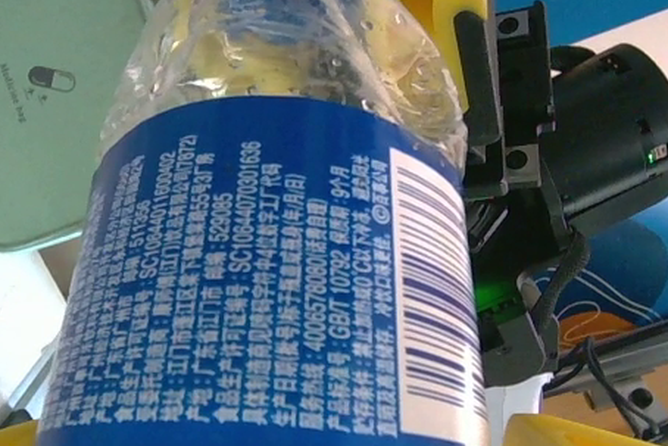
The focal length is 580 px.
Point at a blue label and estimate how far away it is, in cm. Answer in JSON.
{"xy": [271, 312], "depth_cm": 6.4}
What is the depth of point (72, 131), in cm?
49.0
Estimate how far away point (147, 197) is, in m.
0.07
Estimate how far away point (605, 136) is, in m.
0.22
